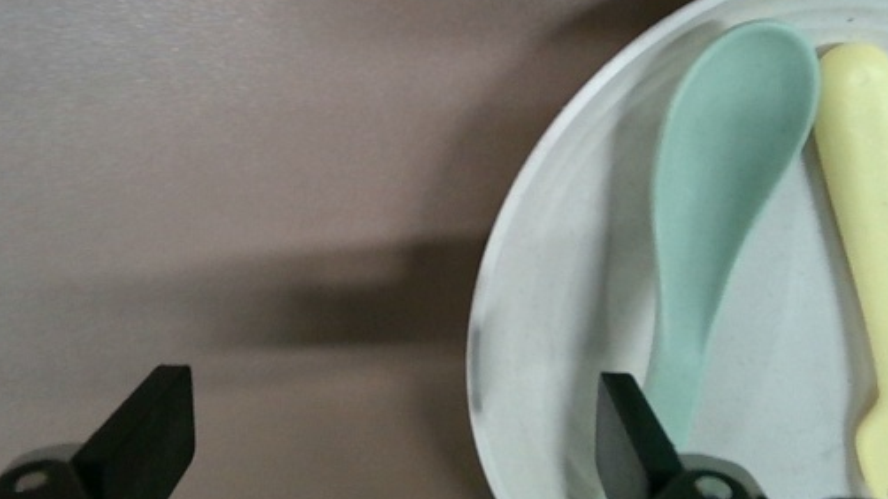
Horizontal move in the image needed to bring the spoon seen at <745, 99> to the plate seen at <565, 294>: left.
The side of the image the fork seen at <860, 126> must move toward to reach the plate seen at <565, 294> is the left.
For the plate seen at <565, 294> versus the fork seen at <860, 126> in the camera frame, the vertical direction is down.
The answer for where the spoon seen at <745, 99> is vertically in the image relative to the plate seen at <565, 294> is up.
